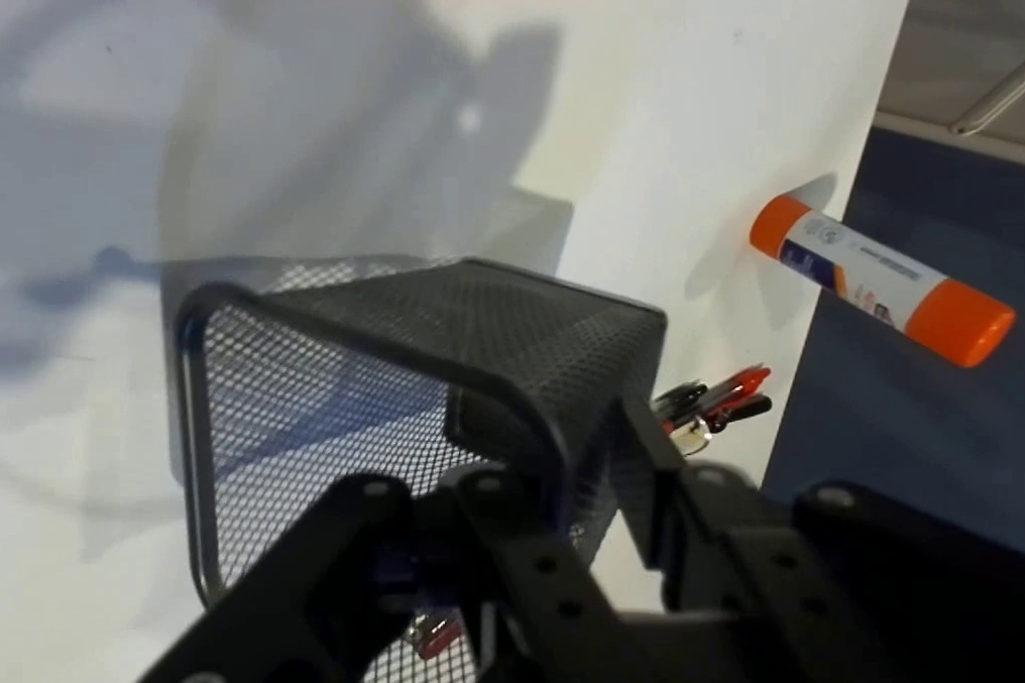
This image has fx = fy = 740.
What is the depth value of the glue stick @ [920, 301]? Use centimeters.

Roughly 28.4cm.

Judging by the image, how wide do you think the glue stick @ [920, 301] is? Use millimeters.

Roughly 25mm.

